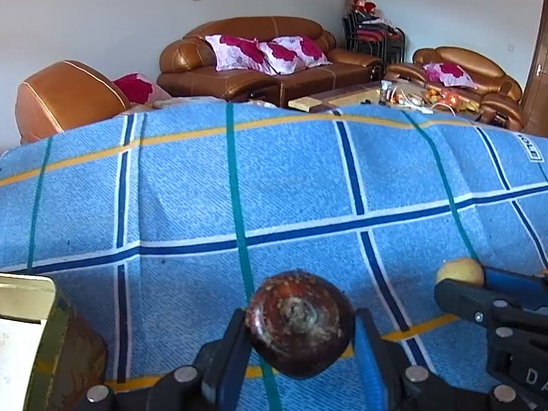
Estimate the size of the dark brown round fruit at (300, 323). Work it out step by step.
True size ≈ 4.0 cm
Endpoints: (260, 283), (336, 359)
Apparent size = √((336 − 260)² + (359 − 283)²) = 107 px
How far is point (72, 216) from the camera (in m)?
0.161
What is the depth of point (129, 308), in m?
0.147
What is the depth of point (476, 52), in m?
2.658
